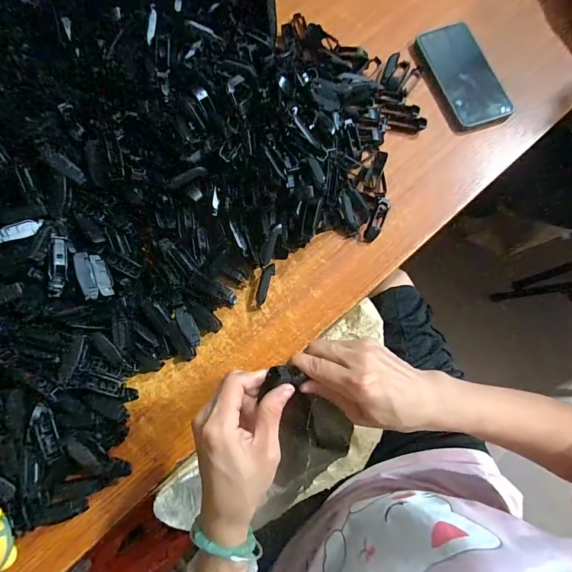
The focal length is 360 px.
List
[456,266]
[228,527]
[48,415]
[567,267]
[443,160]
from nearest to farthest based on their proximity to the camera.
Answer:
1. [228,527]
2. [48,415]
3. [443,160]
4. [567,267]
5. [456,266]

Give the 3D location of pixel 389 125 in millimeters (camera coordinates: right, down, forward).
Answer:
(140, -217, 491)

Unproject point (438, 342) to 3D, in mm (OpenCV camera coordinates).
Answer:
(222, 83, 527)

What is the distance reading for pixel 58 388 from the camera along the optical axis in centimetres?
36.6

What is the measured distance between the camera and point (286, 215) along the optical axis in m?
0.422

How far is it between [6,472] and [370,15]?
0.738 metres

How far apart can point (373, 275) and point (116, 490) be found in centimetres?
37.3

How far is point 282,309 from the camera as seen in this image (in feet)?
1.422

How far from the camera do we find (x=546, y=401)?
12.60 inches

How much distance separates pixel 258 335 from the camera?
16.73 inches

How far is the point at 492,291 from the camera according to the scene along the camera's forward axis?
1040 millimetres

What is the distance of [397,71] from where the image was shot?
51.8 centimetres

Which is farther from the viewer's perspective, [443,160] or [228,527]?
[443,160]

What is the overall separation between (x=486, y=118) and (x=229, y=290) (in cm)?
40.4

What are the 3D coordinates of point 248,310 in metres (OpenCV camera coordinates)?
(-0.044, 0.030, 0.431)

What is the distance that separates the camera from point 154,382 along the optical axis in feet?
1.354

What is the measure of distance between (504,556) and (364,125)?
46.7 centimetres

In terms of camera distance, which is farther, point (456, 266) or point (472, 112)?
point (456, 266)

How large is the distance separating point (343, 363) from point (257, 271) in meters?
0.187

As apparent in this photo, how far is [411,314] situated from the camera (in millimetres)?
540

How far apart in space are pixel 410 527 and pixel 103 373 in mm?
325

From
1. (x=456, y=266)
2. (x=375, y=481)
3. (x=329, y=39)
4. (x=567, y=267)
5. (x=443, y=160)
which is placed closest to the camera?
(x=375, y=481)

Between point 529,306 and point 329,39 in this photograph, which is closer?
point 329,39
